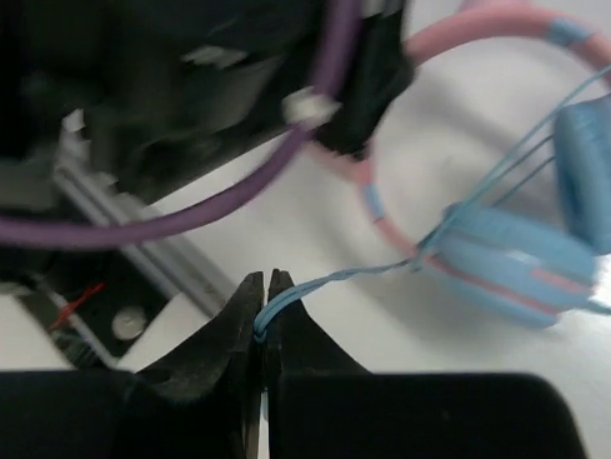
Distance between the surface at x=519, y=240 and the surface at x=422, y=379 please
[centimetres]
Answer: 23.6 cm
Can you measure the surface at x=596, y=273 to the surface at x=21, y=64? [centimetres]
Answer: 27.6 cm
Farther one, the surface at x=519, y=240 or the surface at x=266, y=59?
Answer: the surface at x=519, y=240
Distance of the surface at x=228, y=169 from the lens? [centimetres]
Answer: 45.1 cm
